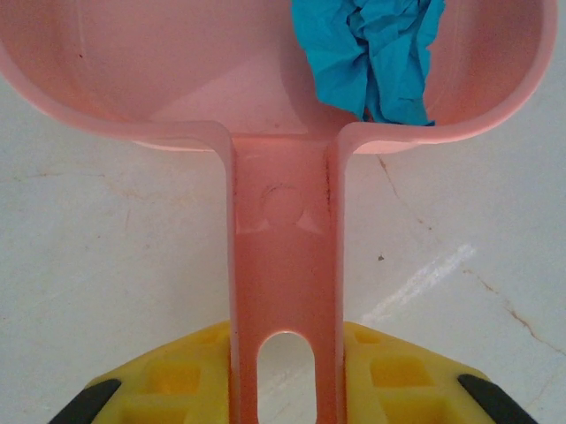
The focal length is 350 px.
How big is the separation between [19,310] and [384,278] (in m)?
0.116

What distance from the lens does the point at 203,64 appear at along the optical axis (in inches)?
4.23

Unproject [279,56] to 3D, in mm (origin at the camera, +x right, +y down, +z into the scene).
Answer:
(-1, -49, 109)

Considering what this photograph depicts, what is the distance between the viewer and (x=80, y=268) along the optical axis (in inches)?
4.22

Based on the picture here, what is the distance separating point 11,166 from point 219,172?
6.2cm

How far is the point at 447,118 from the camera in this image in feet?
0.345

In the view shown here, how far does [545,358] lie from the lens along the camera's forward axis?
0.407 ft

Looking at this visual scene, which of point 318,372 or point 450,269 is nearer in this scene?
point 318,372

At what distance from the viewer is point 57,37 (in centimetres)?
9.7

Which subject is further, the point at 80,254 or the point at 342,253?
the point at 80,254

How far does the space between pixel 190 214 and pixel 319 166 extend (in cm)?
4.8

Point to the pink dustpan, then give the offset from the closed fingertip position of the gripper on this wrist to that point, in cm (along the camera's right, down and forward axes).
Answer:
[178,71], offset (-3.4, -7.8, 1.3)

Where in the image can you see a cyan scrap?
[371,52]

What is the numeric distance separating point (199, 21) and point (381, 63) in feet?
0.188

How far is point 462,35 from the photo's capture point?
10.9cm

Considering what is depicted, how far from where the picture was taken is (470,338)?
0.121 meters

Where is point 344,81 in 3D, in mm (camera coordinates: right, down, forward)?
(17, -36, 96)

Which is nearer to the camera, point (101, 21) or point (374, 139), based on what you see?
point (374, 139)

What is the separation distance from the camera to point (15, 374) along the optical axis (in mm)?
107
